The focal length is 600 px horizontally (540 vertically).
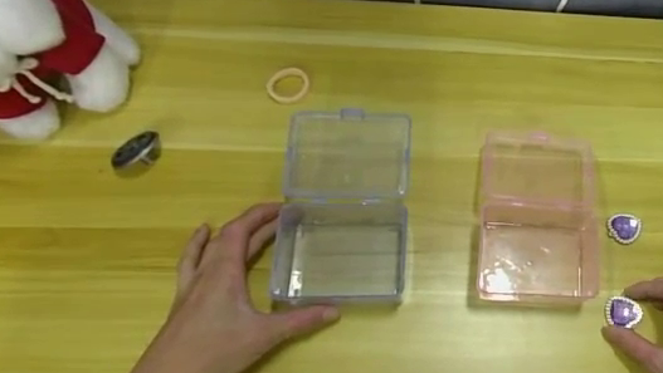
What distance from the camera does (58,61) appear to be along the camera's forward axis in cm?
55.3

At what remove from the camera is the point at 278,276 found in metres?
0.537

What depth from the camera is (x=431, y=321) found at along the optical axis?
50.2cm

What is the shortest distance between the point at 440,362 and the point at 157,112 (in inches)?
13.78

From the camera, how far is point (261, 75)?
612mm

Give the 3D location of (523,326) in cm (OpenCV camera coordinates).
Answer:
(15.5, 13.1, 48.8)

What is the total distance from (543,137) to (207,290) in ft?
1.020

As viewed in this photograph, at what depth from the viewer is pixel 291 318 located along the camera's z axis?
0.470m

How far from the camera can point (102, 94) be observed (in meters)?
0.589

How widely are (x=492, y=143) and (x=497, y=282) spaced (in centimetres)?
14.1

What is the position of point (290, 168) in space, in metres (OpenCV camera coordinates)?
(-0.032, -0.017, 0.531)

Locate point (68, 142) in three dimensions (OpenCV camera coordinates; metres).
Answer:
(-0.211, -0.043, 0.601)

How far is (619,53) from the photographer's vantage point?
577 millimetres

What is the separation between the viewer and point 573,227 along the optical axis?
0.509 meters

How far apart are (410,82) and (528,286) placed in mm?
245

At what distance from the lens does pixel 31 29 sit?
48.9 cm
